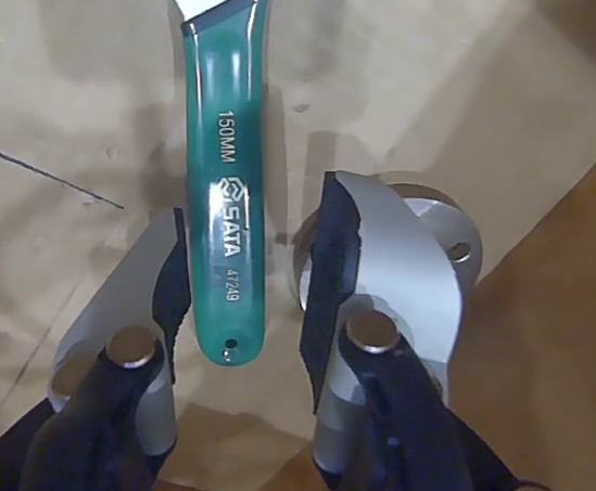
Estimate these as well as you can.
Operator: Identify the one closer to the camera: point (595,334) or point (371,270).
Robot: Point (371,270).
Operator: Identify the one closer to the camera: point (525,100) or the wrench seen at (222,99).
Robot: The wrench seen at (222,99).
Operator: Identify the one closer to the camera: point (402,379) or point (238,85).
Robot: Point (402,379).
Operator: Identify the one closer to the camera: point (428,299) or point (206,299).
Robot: Point (428,299).
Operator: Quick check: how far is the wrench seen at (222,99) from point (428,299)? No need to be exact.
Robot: 0.06 meters.
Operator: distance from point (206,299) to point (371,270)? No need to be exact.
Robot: 0.05 meters.
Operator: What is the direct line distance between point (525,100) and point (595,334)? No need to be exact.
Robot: 0.06 meters.
